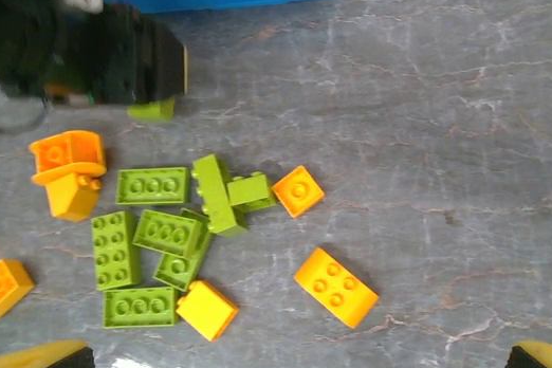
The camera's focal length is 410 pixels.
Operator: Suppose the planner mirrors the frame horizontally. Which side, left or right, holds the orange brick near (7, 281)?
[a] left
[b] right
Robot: b
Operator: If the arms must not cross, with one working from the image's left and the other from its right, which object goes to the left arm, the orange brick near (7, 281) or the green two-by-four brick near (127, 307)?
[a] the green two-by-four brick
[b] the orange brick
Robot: b
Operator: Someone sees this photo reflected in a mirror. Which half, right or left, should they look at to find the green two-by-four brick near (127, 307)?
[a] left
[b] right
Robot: b
